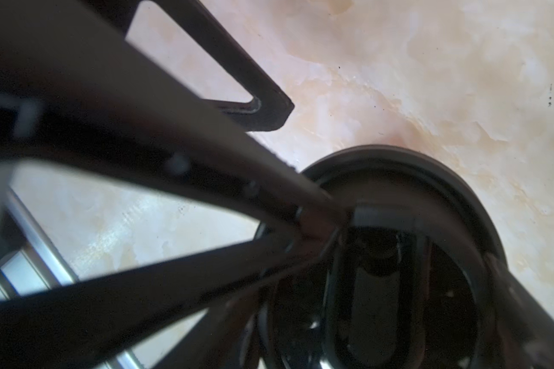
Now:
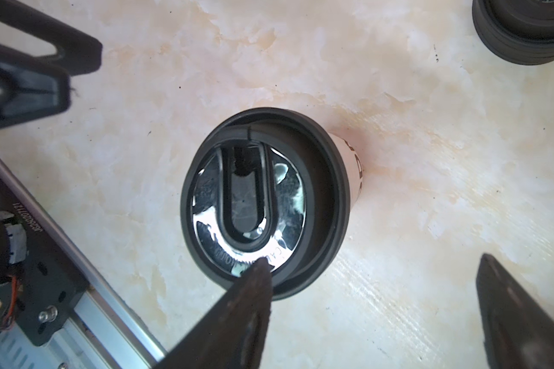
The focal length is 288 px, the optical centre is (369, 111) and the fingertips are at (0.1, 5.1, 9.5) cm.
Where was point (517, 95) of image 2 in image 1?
out of view
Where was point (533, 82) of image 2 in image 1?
out of view
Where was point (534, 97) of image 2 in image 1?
out of view
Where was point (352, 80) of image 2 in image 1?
[440, 94]
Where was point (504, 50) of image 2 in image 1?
out of view
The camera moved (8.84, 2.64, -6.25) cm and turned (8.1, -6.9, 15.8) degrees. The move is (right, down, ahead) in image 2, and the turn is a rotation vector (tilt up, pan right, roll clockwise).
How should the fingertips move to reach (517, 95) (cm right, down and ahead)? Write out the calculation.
In image 1: out of view, so can't triangulate
Estimated depth ≈ 23.6 cm
Right of the camera = (x - centre x) × depth / focal length = (517 - 369) × 23.6 / 288 = 12.1 cm
Down from the camera = (y - centre y) × depth / focal length = (95 - 111) × 23.6 / 288 = -1.3 cm
Offset = (right, down, depth) - fingertips = (12.1, -1.3, 23.6) - (0.1, 5.1, 9.5) = (12.0, -6.4, 14.1) cm
Would closing now pinch that exact spot? no
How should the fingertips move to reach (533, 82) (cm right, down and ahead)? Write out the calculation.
In image 1: out of view, so can't triangulate
Estimated depth ≈ 23.5 cm
Right of the camera ≈ 13.4 cm
Down from the camera ≈ -2.2 cm
Offset = (right, down, depth) - fingertips = (13.4, -2.2, 23.5) - (0.1, 5.1, 9.5) = (13.3, -7.3, 14.0) cm
Would closing now pinch that exact spot? no
